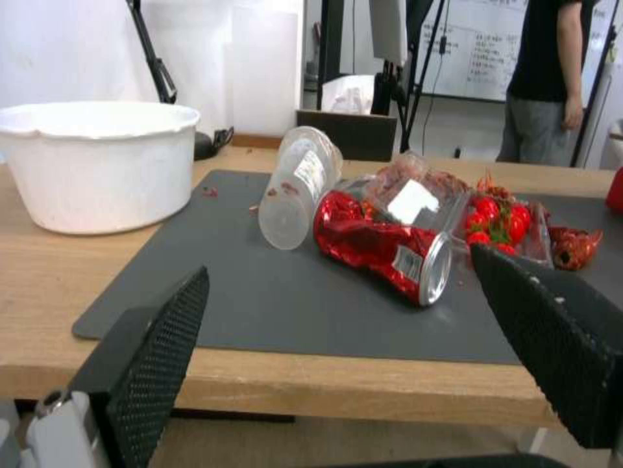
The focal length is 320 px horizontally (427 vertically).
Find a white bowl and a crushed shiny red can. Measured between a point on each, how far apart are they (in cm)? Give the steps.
White bowl: at (98, 168), depth ≈ 32.7 cm
Crushed shiny red can: at (409, 255), depth ≈ 28.7 cm
Offset in the image plane ≈ 31.7 cm
Depth offset = 32.7 − 28.7 = 4.0 cm
Distance = √(offset in the image plane² + depth offset²) = √(31.7² + 4.0²) = 32.0 cm
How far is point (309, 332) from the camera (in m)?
0.255
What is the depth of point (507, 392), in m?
0.217
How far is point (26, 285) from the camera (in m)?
0.283
